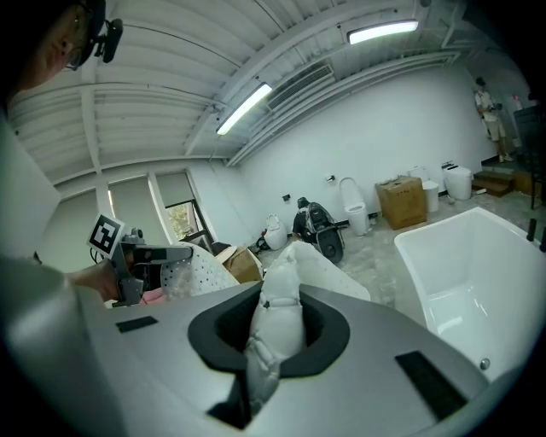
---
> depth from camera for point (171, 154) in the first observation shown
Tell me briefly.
Close to 2.17m.
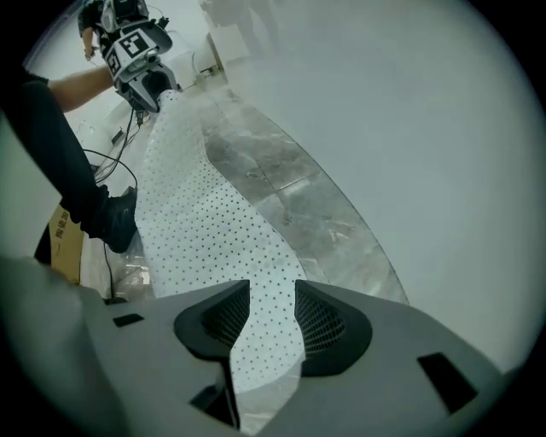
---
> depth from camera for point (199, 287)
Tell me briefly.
Depth: 0.21m.
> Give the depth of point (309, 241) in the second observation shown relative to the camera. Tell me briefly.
About 0.22m.
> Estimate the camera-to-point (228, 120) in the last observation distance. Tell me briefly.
Estimated at 0.43m.
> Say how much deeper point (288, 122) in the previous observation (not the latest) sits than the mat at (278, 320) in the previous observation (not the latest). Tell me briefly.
Depth difference is 2.39m.
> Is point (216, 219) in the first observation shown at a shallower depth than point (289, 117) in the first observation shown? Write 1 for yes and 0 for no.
0
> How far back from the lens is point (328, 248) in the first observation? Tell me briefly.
About 1.53m.
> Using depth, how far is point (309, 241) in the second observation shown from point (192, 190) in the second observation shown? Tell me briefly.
That's roughly 0.31m.
